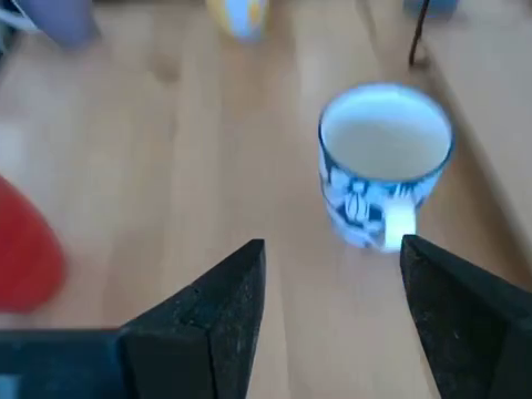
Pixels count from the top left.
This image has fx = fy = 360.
If this image is rotated 90 degrees counterclockwise, would the mug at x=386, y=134 end up below or above the gripper? Return JSON.
Answer: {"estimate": "above"}
For someone being photographed and looking back at this camera, is the mug on their right or left? Return JSON.
Answer: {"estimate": "left"}
If a crop mistakenly cut the handle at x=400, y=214 out of the photo, which half was removed, right or left? Return JSON.
Answer: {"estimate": "right"}
